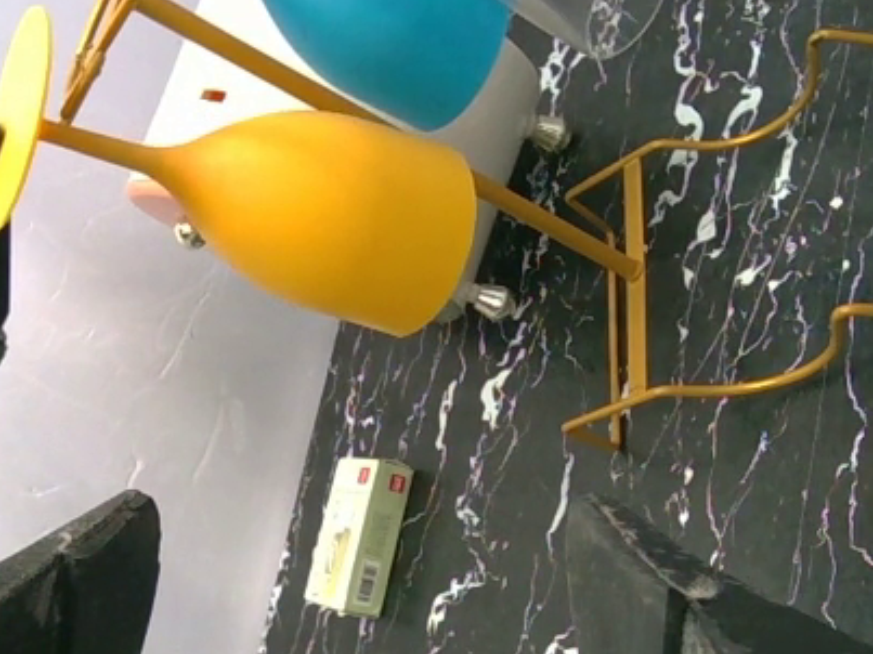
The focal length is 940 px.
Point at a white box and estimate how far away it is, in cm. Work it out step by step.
Pixel: (369, 490)
Edge pixels: (340, 610), (376, 459)
Apparent span = √((376 - 340)² + (610 - 459)²) = 155 px
Physical span ≈ 11.1 cm
Distance = focal length × physical span / apparent span = 940 × 11.1 / 155 = 67.3 cm
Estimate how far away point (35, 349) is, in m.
0.76
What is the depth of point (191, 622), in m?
0.83
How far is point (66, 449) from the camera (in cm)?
77.4
